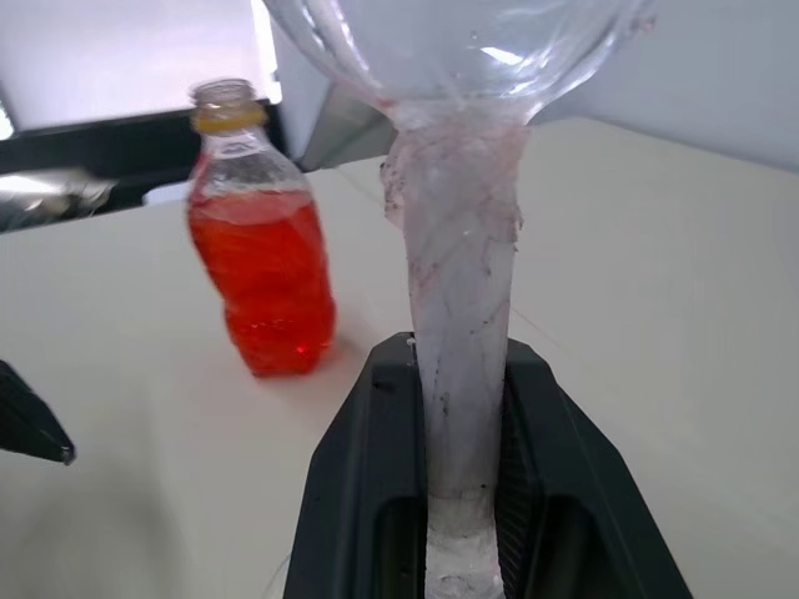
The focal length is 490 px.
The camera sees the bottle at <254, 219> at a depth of 22.9 cm.
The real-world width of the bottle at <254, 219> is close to 6.1 cm.
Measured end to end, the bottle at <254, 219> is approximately 15.9 cm.
